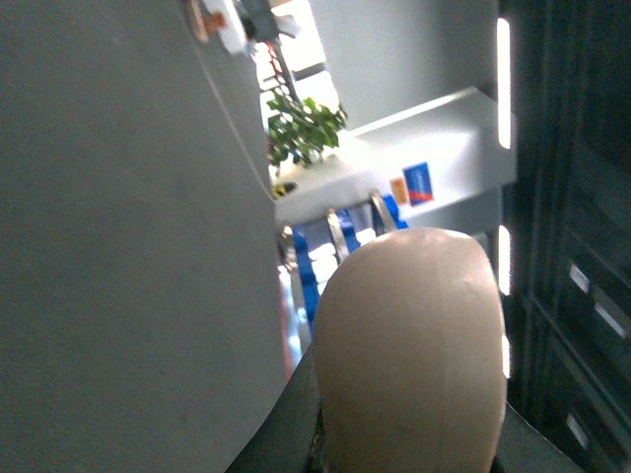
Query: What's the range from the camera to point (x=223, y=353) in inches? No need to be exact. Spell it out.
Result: Twenty-two inches.
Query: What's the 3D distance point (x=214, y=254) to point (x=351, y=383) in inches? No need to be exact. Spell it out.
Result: Twenty-four inches.
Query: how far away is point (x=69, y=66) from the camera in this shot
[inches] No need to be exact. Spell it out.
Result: Seventeen inches.
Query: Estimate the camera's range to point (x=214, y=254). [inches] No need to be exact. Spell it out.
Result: Twenty-six inches.
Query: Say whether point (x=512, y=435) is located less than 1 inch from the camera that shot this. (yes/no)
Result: No.
